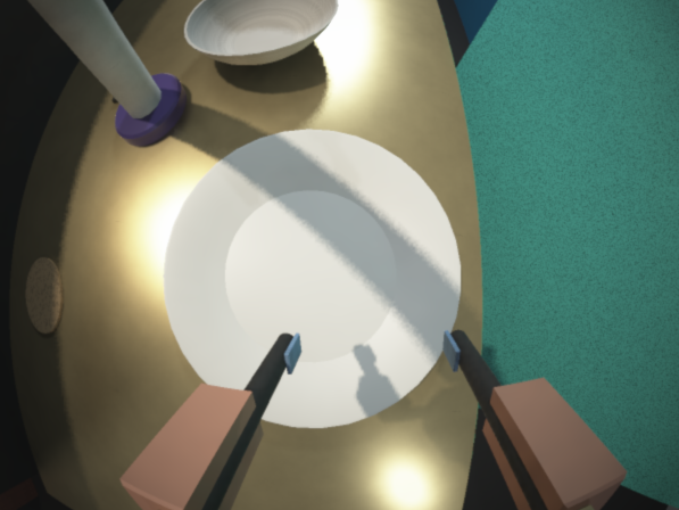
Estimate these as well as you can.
Q: how much further is pixel 522,151 than the bowl near 261,18 from the cam
Give it in centimeters.
A: I'd say 33.0 cm.
Q: Quick sanity check: the plate near 313,273 more than 50 cm out from the camera? Reply YES or NO.
A: NO
Q: What depth would a depth sensor at the camera report for the coaster near 49,295, in centimeters?
A: Close to 20.9 cm.
Q: Tell me the distance from the viewpoint to pixel 491,264. Give it in centimeters.
A: 76.9 cm, roughly.
Q: depth from camera for pixel 73,220
Give it in centimeters.
A: I'd say 22.7 cm.
